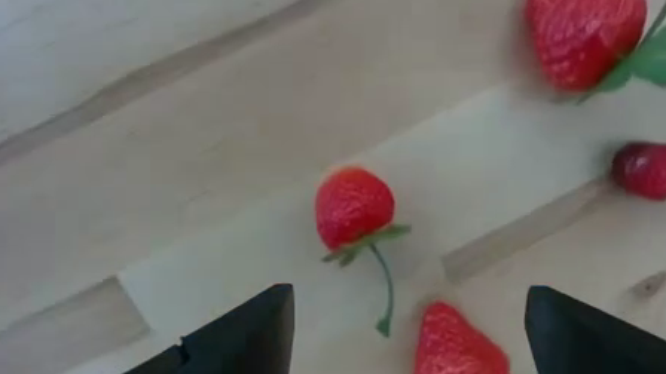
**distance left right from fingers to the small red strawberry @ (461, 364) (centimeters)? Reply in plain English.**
The side-to-side move that centers the gripper on the small red strawberry @ (461, 364) is 1.8 centimeters to the right.

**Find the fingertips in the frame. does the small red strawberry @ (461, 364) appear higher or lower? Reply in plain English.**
The small red strawberry @ (461, 364) is lower in the frame.

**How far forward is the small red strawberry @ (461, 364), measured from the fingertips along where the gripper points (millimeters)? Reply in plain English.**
Depth-wise, along the approach, the small red strawberry @ (461, 364) lies in front of the fingers by 25 millimeters.

